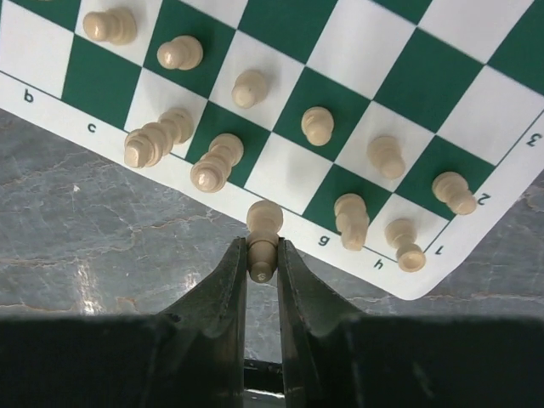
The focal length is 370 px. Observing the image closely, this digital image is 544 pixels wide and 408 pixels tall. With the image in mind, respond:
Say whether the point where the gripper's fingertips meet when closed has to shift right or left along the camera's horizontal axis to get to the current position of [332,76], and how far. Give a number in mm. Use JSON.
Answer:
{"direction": "right", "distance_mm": 33}

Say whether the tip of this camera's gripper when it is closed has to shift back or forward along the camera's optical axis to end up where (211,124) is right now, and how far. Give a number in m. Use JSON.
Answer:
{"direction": "forward", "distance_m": 0.045}

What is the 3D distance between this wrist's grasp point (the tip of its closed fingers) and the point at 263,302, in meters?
0.108

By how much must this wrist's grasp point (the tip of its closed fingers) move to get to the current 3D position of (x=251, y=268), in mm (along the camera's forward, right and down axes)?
(-13, -4, 6)

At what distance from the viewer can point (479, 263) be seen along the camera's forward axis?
216 millimetres

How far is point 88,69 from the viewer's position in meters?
0.189

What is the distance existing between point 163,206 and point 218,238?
39mm

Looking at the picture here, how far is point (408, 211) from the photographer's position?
0.205 meters

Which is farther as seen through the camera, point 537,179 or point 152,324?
point 537,179

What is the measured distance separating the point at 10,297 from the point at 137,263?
114 mm

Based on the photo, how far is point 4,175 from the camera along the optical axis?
22.4cm

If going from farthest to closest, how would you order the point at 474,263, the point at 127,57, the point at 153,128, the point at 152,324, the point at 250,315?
the point at 250,315, the point at 474,263, the point at 127,57, the point at 153,128, the point at 152,324

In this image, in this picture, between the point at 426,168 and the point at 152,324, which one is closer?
the point at 152,324

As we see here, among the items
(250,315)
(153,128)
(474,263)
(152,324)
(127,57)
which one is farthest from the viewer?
(250,315)

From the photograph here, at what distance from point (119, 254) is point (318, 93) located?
16.4 cm

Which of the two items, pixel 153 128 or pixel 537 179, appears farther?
pixel 537 179

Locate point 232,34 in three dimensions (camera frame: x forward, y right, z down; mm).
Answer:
(174, -19, -81)

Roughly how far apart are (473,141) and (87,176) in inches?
8.48

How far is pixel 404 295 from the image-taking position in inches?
9.03

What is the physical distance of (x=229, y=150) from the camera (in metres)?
0.185

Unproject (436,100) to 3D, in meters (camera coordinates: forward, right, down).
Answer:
(0.178, 0.080, -0.050)

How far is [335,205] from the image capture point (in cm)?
20.4

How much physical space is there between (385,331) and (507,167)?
0.633 ft

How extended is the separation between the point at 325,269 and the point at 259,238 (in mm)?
98

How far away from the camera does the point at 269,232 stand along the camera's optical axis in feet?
0.482

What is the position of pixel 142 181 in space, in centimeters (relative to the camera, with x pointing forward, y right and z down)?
(21.6, -7.7, -1.3)

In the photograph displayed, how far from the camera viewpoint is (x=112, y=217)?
22.9 centimetres
